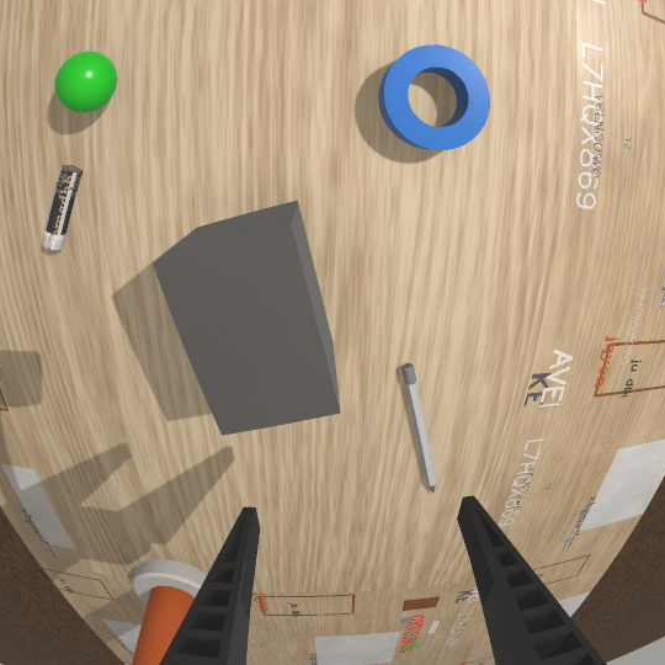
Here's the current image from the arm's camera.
From the lens, the pencil near 419,424 is about 28 cm away.
Measured left/right from the fingertips, the roll of tape near 462,85 sits 6 cm right.
In the left-right direction, the ball near 85,81 is displaced from the claw by 13 cm left.
